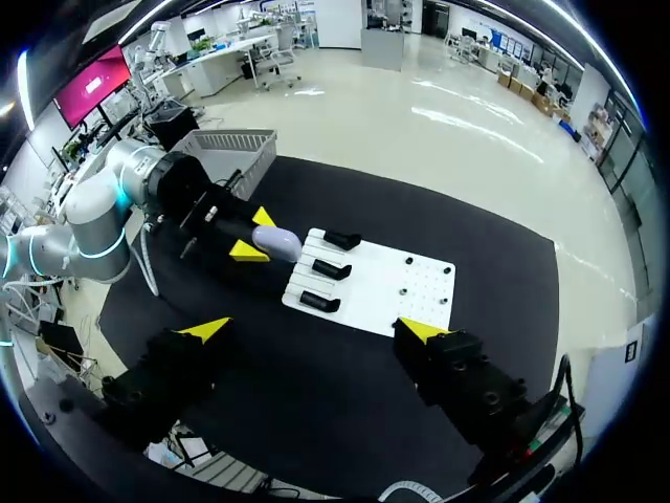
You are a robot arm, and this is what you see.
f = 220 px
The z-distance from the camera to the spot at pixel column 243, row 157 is 573 millimeters.
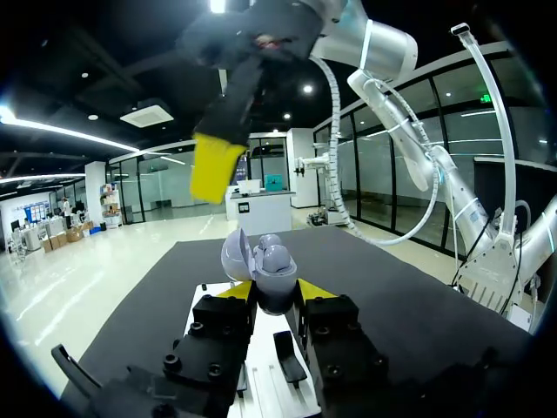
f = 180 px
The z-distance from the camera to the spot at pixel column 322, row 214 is 3123 millimeters.
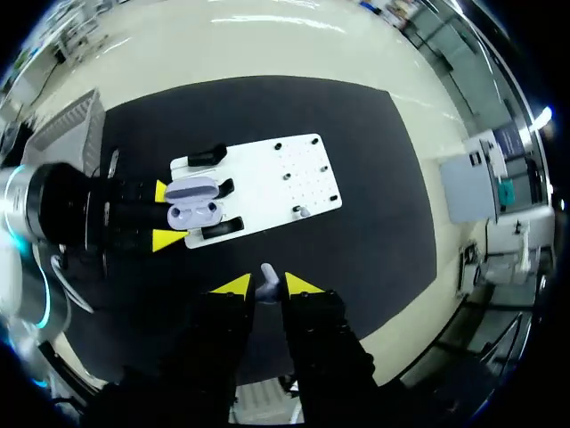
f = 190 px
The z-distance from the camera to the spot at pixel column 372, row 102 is 446 millimeters.
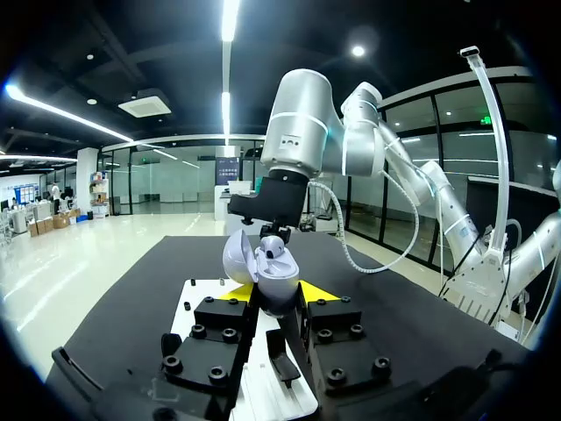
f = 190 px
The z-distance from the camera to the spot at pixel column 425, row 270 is 1499 millimeters.
